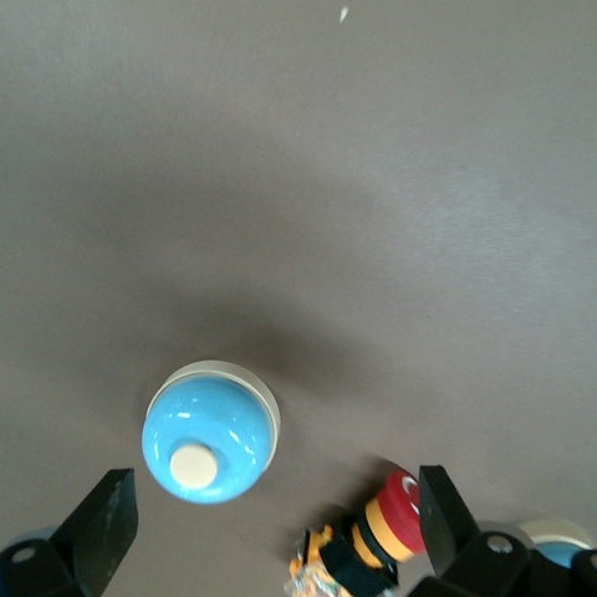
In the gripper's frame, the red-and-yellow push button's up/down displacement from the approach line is five centimetres down.
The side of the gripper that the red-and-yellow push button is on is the right.
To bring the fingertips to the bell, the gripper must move three centimetres to the left, zero centimetres up and four centimetres forward.
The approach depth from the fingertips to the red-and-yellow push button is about five centimetres.
